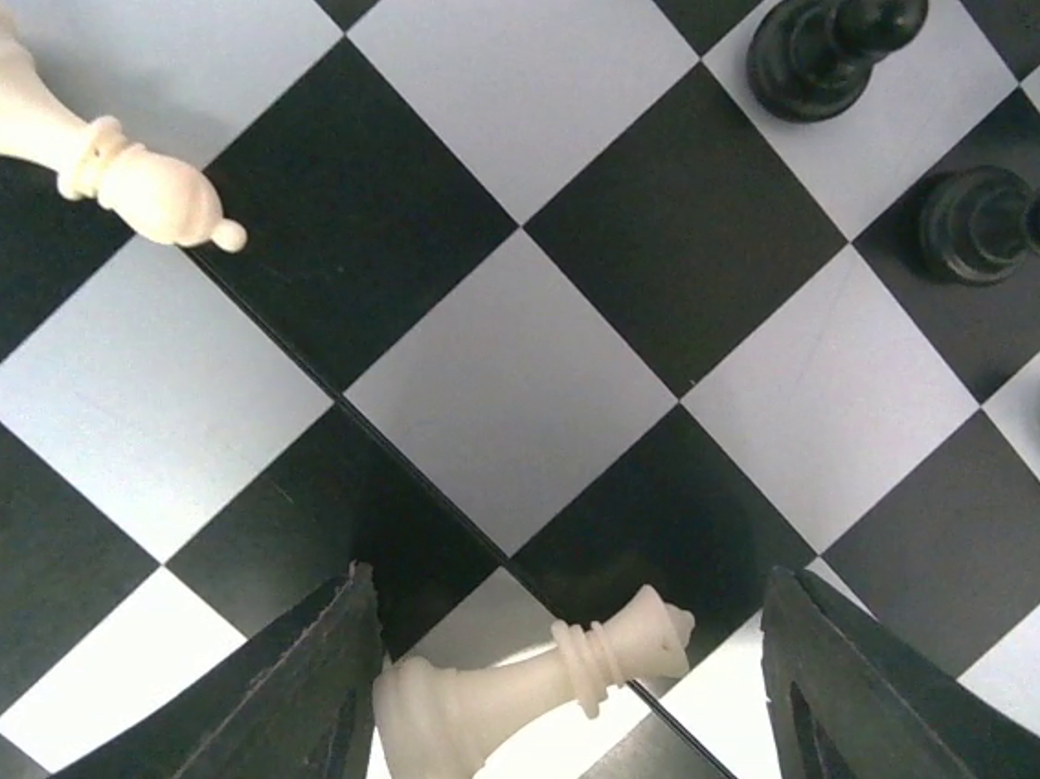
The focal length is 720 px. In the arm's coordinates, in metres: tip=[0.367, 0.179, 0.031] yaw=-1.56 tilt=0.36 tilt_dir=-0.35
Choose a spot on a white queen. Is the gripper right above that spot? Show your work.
White queen: pixel (526, 680)
Where the gripper would land: (573, 612)
Error right in the image ~ -0.007 m
Error up in the image ~ -0.006 m
Image right, in the arm's axes = (cos(yaw), sin(yaw)) = (cos(-1.56), sin(-1.56)) = (0.011, -1.000)
Image up, in the arm's axes = (-sin(yaw), cos(yaw)) = (1.000, 0.011)
Move = error right * image right + error up * image up = -0.007 * (0.011, -1.000) + (-0.006) * (1.000, 0.011) = (-0.006, 0.007) m
New position = tip + move = (0.367, 0.179) + (-0.006, 0.007) = (0.361, 0.186) m
Distance to move = sqrt((-0.006)**2 + 0.007**2) = 0.009 m
Lined up (within 0.02 m)? 0.009 < 0.02, so yes
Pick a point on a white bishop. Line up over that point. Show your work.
White bishop: pixel (111, 168)
Where the gripper would land: (573, 612)
Error right in the image ~ -0.051 m
Error up in the image ~ 0.057 m
Image right, in the arm's axes = (cos(yaw), sin(yaw)) = (cos(-1.56), sin(-1.56)) = (0.011, -1.000)
Image up, in the arm's axes = (-sin(yaw), cos(yaw)) = (1.000, 0.011)
Move = error right * image right + error up * image up = -0.051 * (0.011, -1.000) + 0.057 * (1.000, 0.011) = (0.056, 0.052) m
New position = tip + move = (0.367, 0.179) + (0.056, 0.052) = (0.423, 0.231) m
Distance to move = sqrt(0.056**2 + 0.052**2) = 0.076 m
Lined up to begin with (within 0.02 m)? 0.076 >= 0.02, so no
